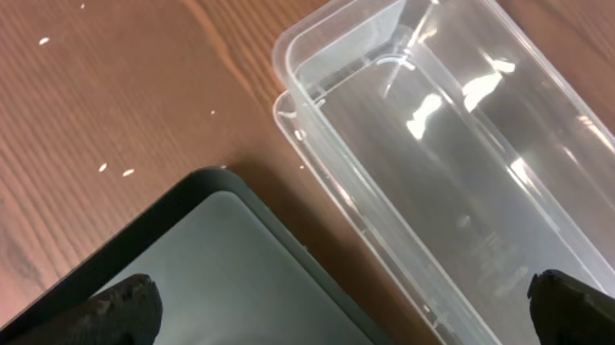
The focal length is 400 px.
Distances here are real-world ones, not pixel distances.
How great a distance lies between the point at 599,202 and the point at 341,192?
21.2cm

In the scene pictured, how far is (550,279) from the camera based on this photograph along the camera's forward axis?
8.5 centimetres

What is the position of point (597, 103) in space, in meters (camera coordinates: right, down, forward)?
(0.262, -0.063, 0.332)

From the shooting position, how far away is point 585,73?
0.34 meters

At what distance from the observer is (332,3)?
0.22 metres

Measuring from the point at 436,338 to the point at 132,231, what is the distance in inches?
8.75

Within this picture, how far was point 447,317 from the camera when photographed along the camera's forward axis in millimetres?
275

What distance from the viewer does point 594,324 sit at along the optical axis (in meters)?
0.07

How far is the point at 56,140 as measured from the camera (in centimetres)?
30.3

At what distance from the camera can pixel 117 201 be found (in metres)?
0.29

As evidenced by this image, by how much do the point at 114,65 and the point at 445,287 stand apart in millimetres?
288

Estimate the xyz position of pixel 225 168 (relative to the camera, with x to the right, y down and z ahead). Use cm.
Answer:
(-6.1, -0.3, 30.3)

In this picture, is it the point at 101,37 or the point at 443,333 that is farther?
the point at 101,37

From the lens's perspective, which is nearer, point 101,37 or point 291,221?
point 291,221

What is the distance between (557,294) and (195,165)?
0.857 feet

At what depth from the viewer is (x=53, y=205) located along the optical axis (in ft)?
0.96

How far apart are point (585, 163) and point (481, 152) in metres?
0.08

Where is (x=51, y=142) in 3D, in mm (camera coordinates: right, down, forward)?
(-185, -23, 302)

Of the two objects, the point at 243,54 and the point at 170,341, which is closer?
the point at 170,341

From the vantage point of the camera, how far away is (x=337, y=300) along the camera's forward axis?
28.2 centimetres

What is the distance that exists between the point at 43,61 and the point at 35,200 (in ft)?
0.35
